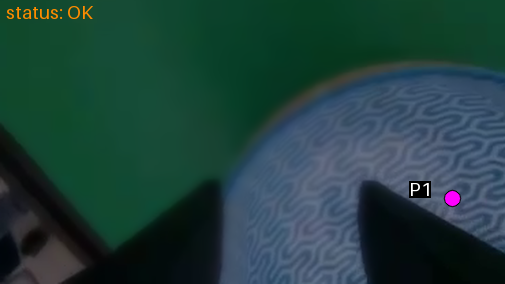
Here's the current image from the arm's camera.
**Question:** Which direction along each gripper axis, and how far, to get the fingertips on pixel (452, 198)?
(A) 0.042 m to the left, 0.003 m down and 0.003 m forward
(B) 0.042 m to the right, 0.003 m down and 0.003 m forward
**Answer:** (B)

